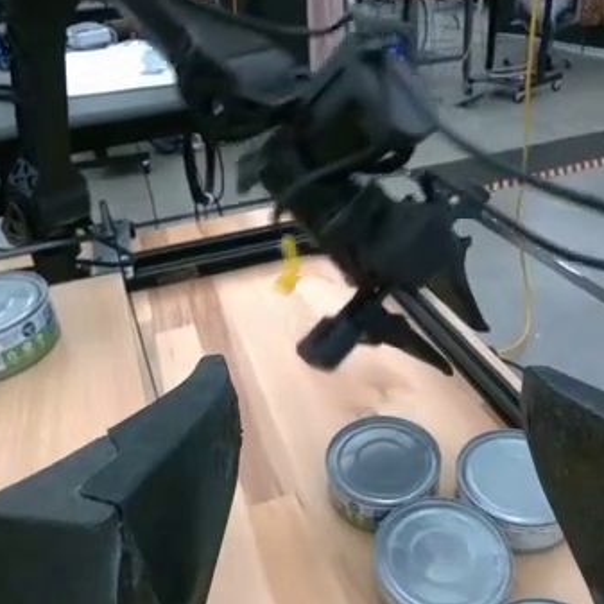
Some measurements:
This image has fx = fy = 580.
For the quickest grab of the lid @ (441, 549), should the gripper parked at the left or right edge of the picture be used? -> Right.
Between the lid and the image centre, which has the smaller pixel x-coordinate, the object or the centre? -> The centre.
